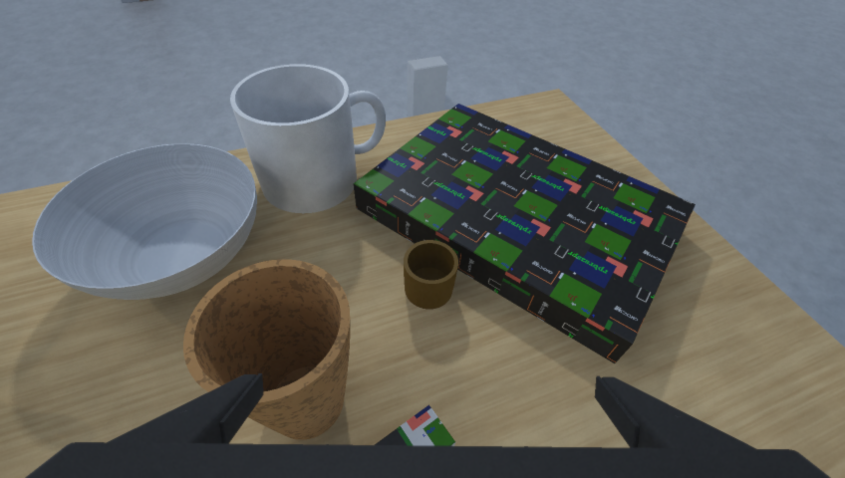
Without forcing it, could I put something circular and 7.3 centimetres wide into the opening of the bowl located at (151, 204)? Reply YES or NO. YES
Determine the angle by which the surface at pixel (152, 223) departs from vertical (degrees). 51
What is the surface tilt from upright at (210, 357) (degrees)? 6
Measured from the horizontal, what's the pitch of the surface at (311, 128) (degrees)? 90
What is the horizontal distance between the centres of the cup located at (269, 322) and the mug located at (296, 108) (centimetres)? 22.8
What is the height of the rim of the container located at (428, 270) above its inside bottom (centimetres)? 3.1
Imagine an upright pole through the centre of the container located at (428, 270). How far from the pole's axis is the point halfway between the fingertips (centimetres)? 14.7
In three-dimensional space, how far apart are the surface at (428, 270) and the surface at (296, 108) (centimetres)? 21.4
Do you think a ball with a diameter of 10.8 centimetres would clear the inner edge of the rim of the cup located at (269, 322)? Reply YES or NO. NO
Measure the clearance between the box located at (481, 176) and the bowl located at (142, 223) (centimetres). 8.4
